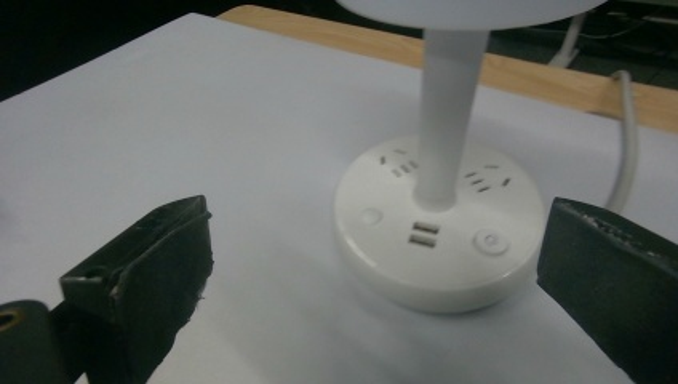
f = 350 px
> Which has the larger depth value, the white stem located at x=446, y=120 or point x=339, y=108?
Point x=339, y=108
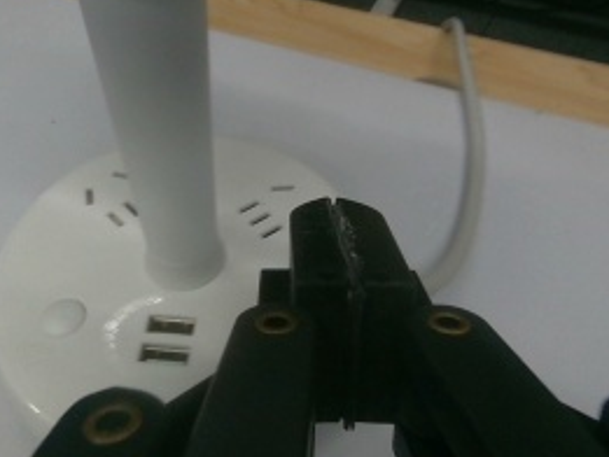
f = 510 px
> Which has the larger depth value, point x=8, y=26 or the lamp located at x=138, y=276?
Point x=8, y=26
